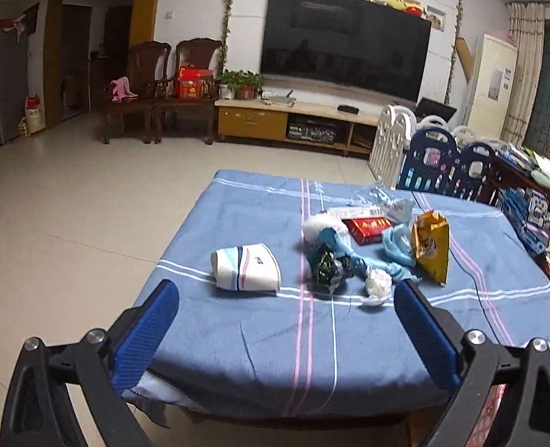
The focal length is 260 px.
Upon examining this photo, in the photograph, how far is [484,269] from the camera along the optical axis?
41.2 cm

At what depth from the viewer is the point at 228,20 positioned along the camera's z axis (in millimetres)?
2000

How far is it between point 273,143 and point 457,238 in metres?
2.072

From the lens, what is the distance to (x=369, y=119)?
84.96 inches

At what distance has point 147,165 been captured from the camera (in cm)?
179.0

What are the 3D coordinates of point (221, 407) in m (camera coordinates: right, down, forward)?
(-0.073, 0.246, 0.284)

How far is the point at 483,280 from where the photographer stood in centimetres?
38.7

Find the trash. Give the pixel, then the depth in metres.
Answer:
[345,244], 0.403 metres

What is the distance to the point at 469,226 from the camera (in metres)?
0.550

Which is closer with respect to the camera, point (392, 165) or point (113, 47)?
point (392, 165)

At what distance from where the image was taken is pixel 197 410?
287 mm

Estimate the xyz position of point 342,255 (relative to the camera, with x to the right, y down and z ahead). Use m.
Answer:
(0.098, 0.047, 0.376)

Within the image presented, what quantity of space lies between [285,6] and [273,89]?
889mm

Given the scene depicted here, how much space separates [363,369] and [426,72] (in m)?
2.901

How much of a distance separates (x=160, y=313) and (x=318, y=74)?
2.645m

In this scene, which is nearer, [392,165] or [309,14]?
[392,165]

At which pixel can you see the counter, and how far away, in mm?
(252, 339), 293 mm

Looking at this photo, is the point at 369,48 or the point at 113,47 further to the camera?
the point at 113,47

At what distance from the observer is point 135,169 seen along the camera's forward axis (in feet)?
5.662
